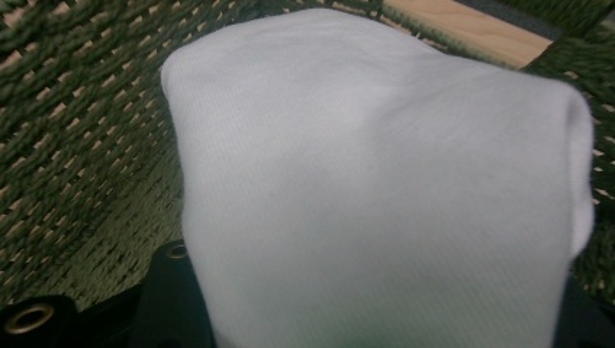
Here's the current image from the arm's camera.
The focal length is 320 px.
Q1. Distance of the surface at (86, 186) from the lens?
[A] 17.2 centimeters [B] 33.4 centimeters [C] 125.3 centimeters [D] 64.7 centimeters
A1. [A]

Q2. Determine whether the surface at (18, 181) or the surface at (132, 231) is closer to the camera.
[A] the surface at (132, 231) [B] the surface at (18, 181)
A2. [B]

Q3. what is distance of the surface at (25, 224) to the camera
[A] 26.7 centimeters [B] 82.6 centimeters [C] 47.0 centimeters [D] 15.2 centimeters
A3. [D]

